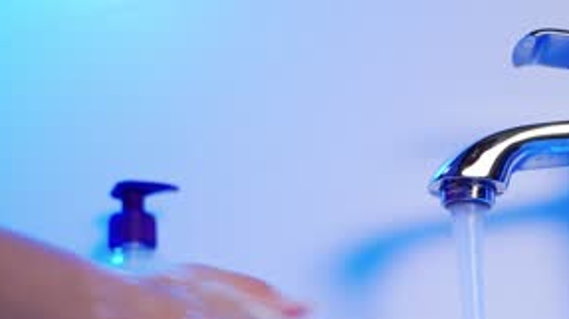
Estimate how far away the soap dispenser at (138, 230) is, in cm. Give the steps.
Edges: (136, 180), (136, 269)
Real size ≈ 6.1 cm
Size in the image = 269 - 180 = 89 px
Focal length ≈ 820 px
Distance from the camera = focal length * real size / size in the image = 820 * 6.1 / 89 = 56.2 cm
